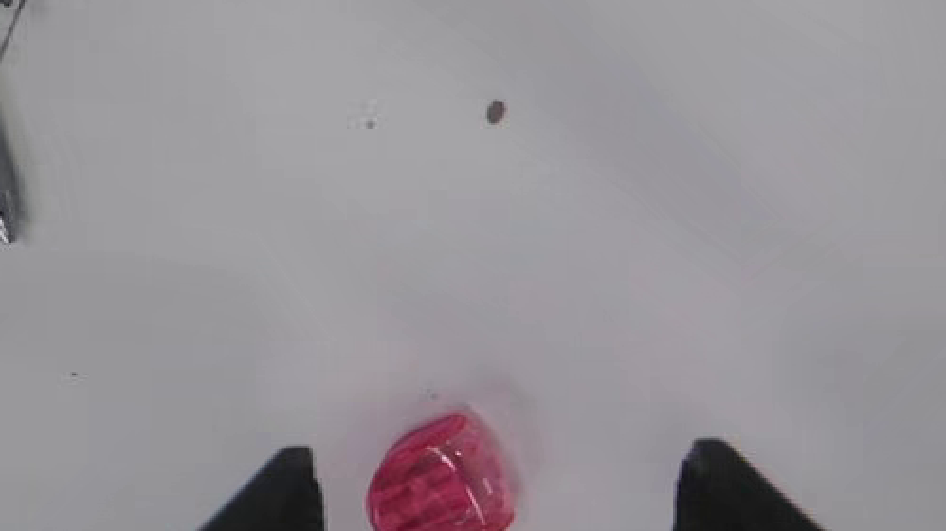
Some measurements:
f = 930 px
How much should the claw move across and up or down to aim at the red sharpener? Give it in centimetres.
1.3 left / 9.9 down
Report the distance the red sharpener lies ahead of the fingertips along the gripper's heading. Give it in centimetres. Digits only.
12.6
